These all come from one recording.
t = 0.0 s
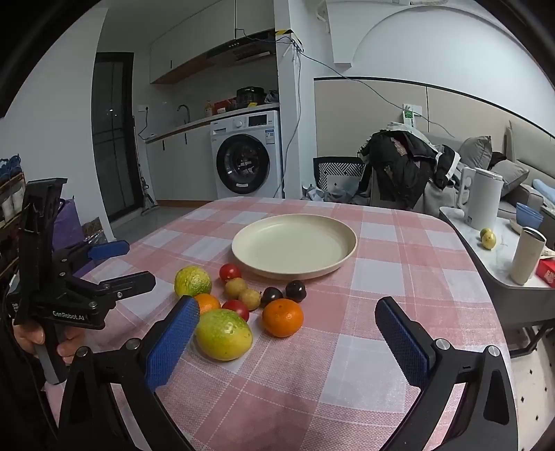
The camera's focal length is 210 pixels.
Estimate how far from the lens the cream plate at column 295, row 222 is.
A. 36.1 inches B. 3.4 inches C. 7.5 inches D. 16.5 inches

D. 16.5 inches

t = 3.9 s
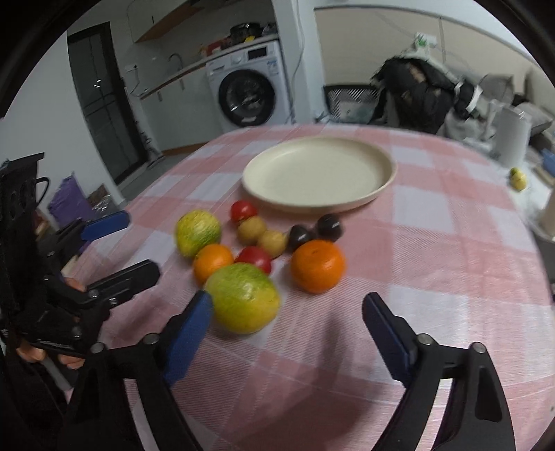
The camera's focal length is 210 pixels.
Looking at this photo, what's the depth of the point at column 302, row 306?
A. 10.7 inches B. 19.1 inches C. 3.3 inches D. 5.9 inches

D. 5.9 inches

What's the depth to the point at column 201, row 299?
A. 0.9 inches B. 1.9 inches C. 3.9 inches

C. 3.9 inches

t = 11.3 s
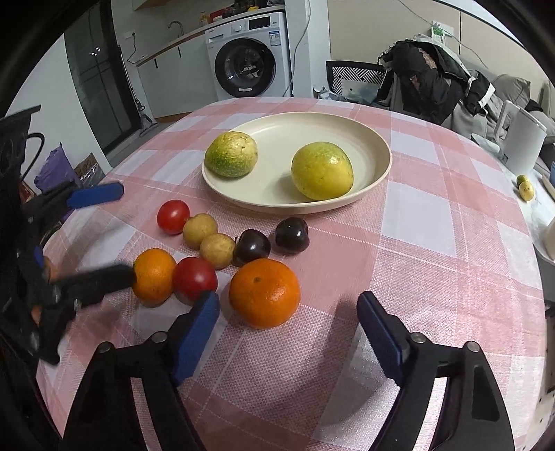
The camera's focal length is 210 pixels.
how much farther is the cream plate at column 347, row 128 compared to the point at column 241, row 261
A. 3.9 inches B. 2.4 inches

A. 3.9 inches

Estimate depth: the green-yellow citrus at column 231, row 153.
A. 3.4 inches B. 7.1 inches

B. 7.1 inches

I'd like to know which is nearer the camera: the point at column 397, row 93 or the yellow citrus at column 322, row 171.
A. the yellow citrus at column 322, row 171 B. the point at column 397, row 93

A. the yellow citrus at column 322, row 171

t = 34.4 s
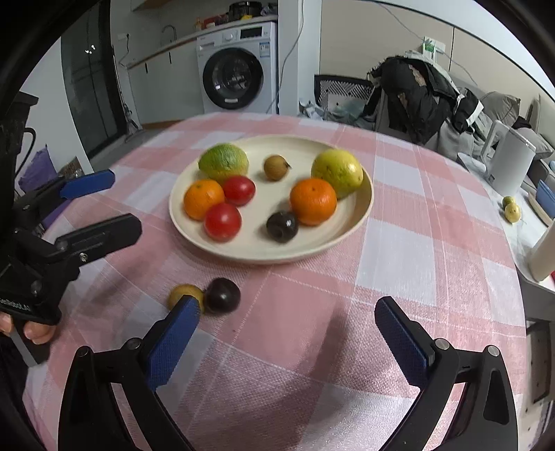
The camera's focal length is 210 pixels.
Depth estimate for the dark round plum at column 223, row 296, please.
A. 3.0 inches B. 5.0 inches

B. 5.0 inches

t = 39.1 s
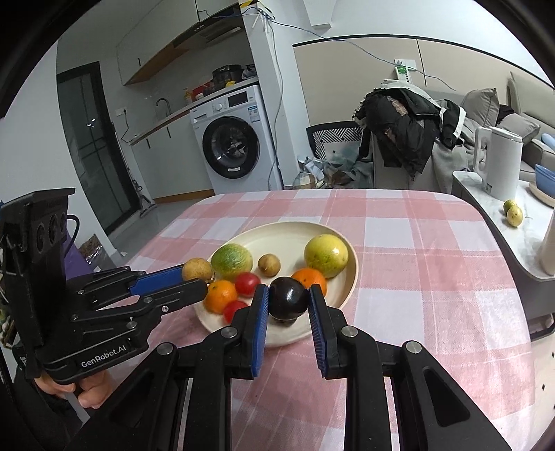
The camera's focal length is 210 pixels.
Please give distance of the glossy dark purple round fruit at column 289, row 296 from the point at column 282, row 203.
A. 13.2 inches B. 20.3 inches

A. 13.2 inches

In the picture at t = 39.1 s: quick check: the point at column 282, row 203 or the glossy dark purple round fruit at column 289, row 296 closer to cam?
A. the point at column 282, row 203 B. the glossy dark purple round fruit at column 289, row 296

B. the glossy dark purple round fruit at column 289, row 296

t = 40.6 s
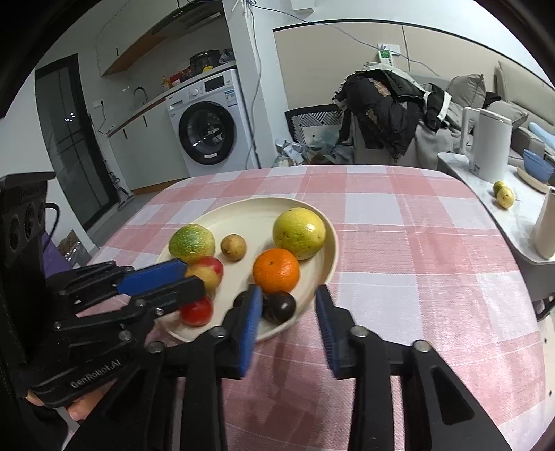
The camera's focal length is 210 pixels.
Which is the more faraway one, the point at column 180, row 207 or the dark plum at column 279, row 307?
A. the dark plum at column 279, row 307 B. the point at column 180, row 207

B. the point at column 180, row 207

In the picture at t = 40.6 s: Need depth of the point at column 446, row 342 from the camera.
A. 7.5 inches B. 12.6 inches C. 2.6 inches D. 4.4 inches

D. 4.4 inches

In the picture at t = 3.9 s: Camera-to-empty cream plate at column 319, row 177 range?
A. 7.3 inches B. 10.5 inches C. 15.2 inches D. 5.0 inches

B. 10.5 inches

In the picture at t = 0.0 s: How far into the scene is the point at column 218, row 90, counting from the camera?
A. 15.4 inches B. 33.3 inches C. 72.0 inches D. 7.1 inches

C. 72.0 inches

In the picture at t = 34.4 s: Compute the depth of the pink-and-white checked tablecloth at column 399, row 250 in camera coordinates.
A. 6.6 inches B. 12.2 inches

A. 6.6 inches

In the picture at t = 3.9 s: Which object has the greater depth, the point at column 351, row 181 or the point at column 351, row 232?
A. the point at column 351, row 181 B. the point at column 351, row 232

A. the point at column 351, row 181

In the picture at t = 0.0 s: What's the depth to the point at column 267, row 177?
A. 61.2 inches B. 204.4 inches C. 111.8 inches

A. 61.2 inches

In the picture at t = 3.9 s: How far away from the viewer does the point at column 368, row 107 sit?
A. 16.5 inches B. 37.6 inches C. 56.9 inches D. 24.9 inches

C. 56.9 inches

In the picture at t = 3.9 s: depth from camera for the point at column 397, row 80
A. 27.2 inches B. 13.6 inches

A. 27.2 inches

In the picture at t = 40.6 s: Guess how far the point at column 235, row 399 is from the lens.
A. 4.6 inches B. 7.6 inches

A. 4.6 inches

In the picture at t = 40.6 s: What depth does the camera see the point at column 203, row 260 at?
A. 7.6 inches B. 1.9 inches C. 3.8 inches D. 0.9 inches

A. 7.6 inches

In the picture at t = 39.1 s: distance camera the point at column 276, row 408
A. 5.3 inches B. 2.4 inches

A. 5.3 inches

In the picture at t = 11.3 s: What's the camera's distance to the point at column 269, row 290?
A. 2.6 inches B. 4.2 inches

B. 4.2 inches

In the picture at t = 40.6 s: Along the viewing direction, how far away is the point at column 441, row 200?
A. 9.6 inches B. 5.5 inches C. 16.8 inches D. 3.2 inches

A. 9.6 inches

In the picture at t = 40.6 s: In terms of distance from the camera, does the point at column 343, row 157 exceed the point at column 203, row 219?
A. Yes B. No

A. Yes

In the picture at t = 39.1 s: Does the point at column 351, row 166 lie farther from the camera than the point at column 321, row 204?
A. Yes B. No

A. Yes

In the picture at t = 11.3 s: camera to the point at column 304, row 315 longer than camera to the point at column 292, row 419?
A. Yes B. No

A. Yes

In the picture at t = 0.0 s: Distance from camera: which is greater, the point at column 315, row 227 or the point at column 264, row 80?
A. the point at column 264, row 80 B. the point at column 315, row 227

A. the point at column 264, row 80

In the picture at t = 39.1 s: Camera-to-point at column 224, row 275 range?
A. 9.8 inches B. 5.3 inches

A. 9.8 inches

